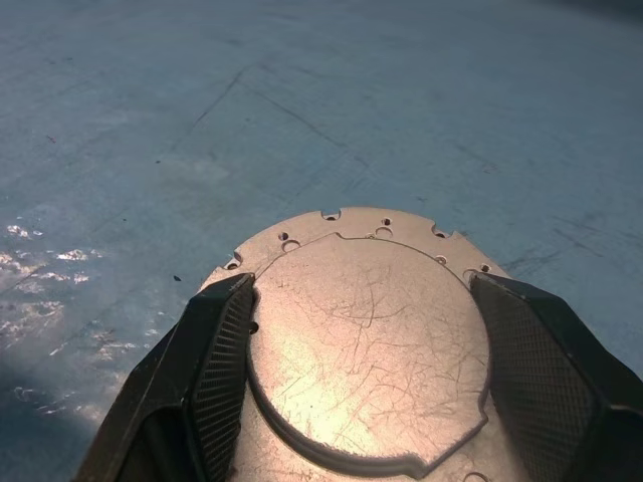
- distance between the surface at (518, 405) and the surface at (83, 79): 283 millimeters
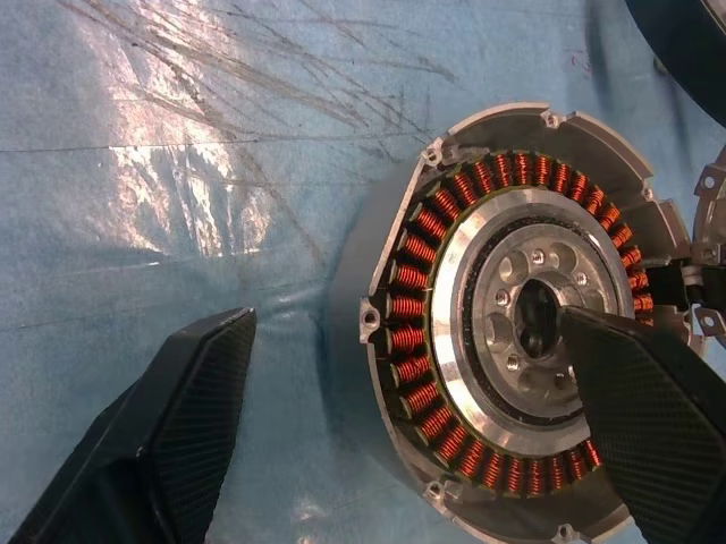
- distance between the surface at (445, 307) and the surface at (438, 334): 6 millimeters
